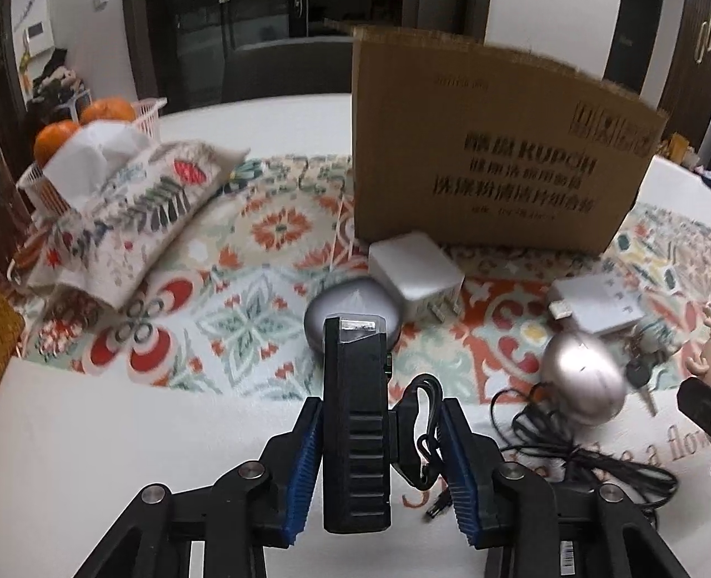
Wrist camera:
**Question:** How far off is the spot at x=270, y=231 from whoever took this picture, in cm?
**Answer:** Estimated at 27.7 centimeters.

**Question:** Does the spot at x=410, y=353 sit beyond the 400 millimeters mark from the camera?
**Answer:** no

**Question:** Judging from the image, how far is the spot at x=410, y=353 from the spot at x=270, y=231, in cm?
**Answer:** They're about 15.7 centimeters apart.

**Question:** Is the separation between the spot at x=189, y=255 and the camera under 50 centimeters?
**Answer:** yes

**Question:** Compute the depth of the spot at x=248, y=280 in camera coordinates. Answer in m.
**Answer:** That's 0.236 meters.

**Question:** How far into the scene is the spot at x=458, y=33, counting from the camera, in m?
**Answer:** Somewhere near 1.124 meters.

